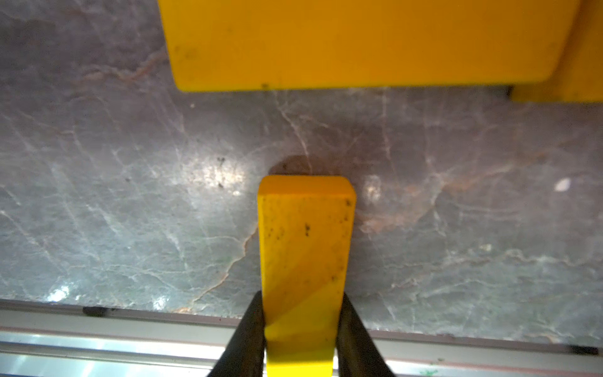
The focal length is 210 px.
Relative to the TCP, is the yellow plank near (214, 30) off to the right? -> No
Figure out if the end effector must move up or down in its own image frame to point at the yellow plank near (214, 30). Tell me briefly. -> Up, as the camera sees it.
